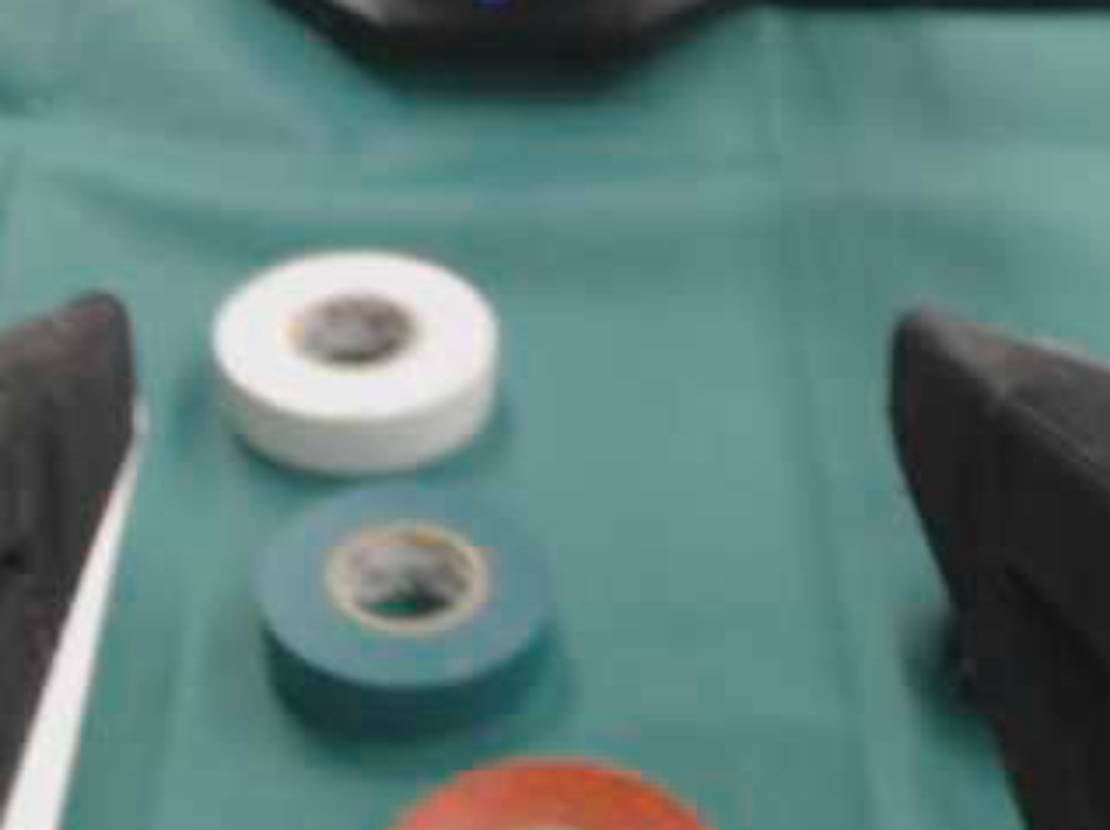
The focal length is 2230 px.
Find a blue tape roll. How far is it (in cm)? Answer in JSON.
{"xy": [400, 597], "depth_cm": 54.8}
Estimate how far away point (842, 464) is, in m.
0.60
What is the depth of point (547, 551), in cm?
56.8
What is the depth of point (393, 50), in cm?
77.2
